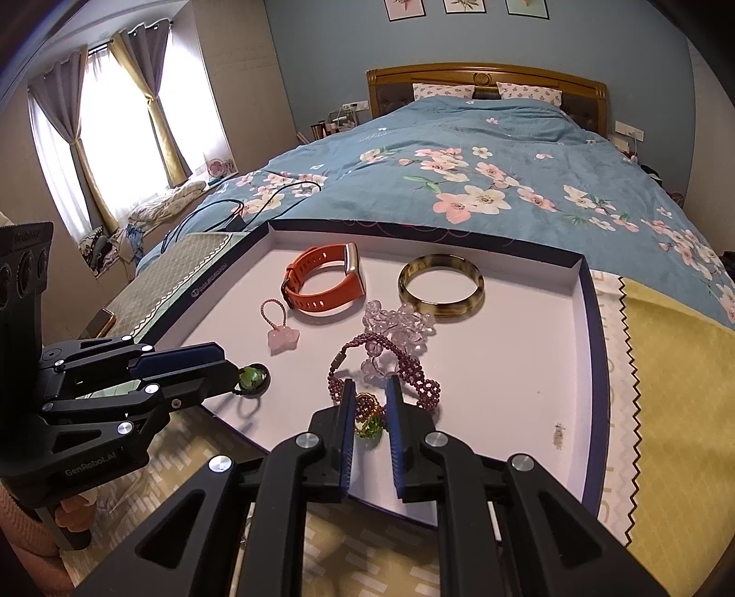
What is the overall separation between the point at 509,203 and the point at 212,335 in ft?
1.583

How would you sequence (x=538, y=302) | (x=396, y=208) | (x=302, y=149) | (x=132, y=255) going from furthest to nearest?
1. (x=132, y=255)
2. (x=302, y=149)
3. (x=396, y=208)
4. (x=538, y=302)

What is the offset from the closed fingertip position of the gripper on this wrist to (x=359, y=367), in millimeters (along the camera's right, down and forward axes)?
(-7, -8, 35)

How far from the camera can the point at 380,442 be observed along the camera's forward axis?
132mm

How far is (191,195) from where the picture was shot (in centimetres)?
173.0

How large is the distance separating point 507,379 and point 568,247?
0.305m

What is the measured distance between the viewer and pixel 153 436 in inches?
3.36

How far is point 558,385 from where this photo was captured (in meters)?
0.131

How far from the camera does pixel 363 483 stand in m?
0.117

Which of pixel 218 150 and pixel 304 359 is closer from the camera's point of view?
pixel 304 359

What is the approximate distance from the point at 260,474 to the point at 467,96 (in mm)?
2107

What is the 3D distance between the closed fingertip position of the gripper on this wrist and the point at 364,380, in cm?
2.9

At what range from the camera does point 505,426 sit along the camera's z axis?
0.406 ft

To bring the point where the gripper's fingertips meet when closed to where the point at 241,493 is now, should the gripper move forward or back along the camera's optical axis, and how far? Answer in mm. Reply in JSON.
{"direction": "back", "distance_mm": 67}

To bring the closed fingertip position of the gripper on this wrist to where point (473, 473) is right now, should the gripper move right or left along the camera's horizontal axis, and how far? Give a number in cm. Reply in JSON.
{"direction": "right", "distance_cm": 2.7}

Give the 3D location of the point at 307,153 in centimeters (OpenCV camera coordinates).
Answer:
(-26.6, -71.1, 104.9)

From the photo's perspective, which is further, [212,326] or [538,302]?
[212,326]

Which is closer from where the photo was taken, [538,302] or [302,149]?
[538,302]

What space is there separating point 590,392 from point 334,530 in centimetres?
14.4

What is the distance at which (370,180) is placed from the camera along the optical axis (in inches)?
19.87

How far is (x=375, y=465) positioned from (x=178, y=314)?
0.653 ft

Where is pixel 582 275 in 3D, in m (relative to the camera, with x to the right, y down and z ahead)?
(0.151, -0.030, 0.156)

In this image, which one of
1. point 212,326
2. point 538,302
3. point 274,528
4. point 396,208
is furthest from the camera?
point 396,208

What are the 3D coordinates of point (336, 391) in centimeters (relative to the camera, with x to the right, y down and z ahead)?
(-1.8, 4.0, 15.2)

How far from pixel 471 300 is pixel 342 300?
88 millimetres

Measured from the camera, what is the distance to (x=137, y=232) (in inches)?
56.48

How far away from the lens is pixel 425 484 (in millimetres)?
66
